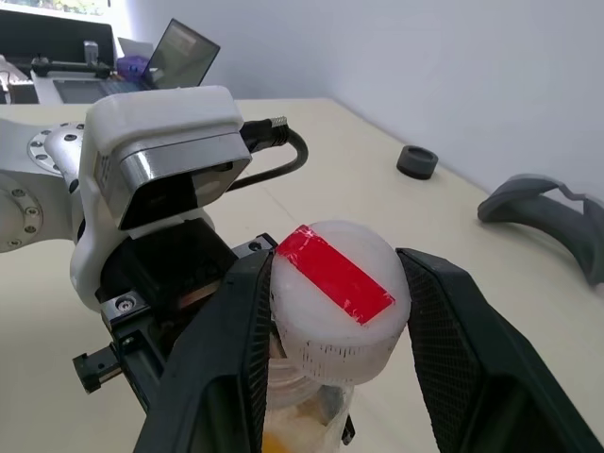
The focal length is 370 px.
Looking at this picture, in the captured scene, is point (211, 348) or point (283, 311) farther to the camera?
point (283, 311)

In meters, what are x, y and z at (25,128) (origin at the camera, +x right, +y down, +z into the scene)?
(-0.144, -0.052, 0.198)

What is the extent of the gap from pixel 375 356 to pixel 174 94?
0.094m

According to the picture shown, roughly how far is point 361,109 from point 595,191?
51.3cm

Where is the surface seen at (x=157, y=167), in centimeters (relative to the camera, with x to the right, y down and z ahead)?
(-3.9, -1.7, 10.6)

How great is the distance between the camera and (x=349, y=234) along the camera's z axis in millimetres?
97

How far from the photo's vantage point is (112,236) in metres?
0.148

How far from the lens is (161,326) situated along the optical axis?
0.137 meters

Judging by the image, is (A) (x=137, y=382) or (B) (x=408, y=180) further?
(B) (x=408, y=180)

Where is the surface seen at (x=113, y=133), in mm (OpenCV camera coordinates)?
(-50, -26, 104)

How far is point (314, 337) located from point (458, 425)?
0.032 metres

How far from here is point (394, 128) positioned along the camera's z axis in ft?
2.736

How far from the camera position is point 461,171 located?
0.721 meters

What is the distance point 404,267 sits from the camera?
94mm

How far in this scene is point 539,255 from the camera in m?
0.517

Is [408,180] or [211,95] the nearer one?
[211,95]

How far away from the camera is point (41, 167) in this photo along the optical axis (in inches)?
7.29

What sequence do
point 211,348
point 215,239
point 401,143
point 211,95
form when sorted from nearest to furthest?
point 211,348, point 211,95, point 215,239, point 401,143

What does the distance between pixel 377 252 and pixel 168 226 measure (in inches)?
3.97

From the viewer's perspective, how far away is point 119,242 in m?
0.152

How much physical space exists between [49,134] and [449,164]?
2.306ft

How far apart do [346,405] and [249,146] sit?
103mm

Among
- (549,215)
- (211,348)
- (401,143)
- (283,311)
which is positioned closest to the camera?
(211,348)
